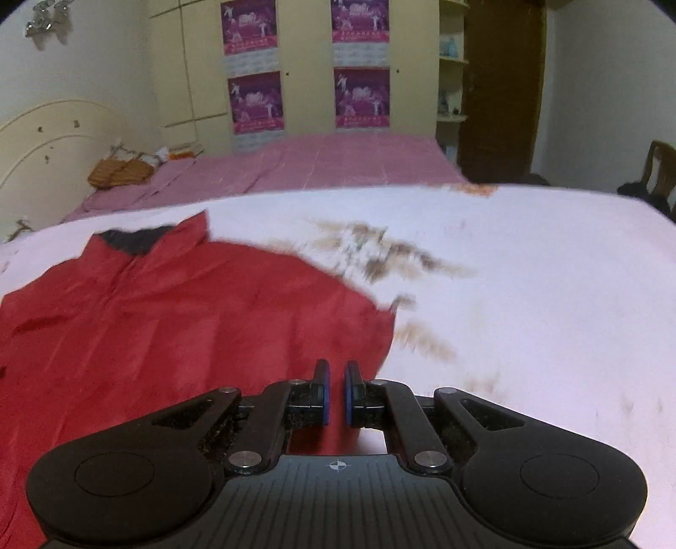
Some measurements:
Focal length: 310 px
<question>At which pixel can you see the pink sheet, and how far away, in feet? Return JSON.</question>
<answer>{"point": [338, 165], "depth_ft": 4.3}</answer>
<question>How far is the cream wardrobe at (304, 68) from where the picture was taken in feet? Return JSON.</question>
<answer>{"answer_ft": 5.8}</answer>
